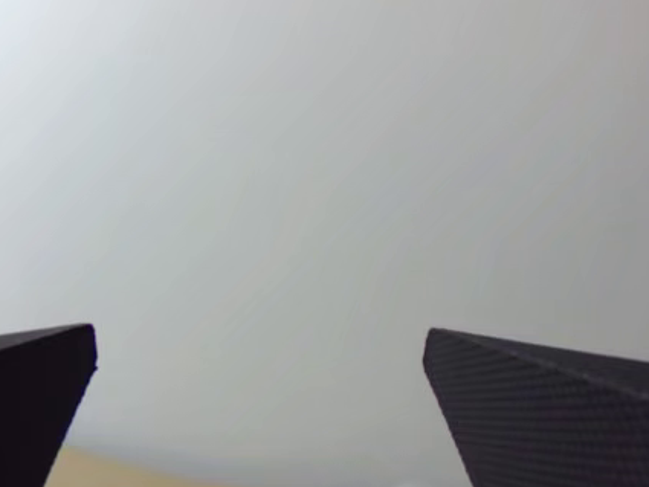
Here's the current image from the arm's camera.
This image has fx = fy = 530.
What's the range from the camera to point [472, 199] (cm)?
Approximately 60.2 centimeters.
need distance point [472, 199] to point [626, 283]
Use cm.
That's roughly 23.2 centimeters.
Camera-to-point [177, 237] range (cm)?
About 61.7 centimeters from the camera.
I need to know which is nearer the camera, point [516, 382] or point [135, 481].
Pretty sure it's point [516, 382].
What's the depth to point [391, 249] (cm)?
60.1 centimeters from the camera.
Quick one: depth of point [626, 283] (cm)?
About 58.0 centimeters.
